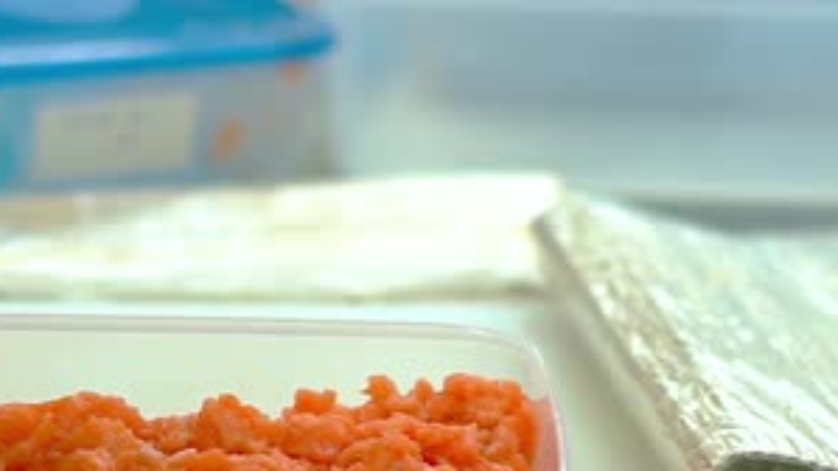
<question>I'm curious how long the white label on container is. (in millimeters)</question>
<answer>around 47 millimetres</answer>
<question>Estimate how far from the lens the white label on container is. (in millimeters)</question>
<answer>around 912 millimetres</answer>
